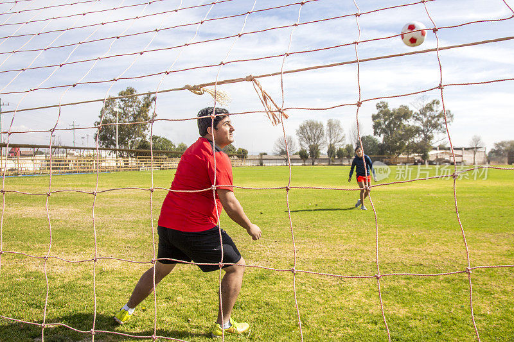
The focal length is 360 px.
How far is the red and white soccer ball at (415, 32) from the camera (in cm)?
334.2
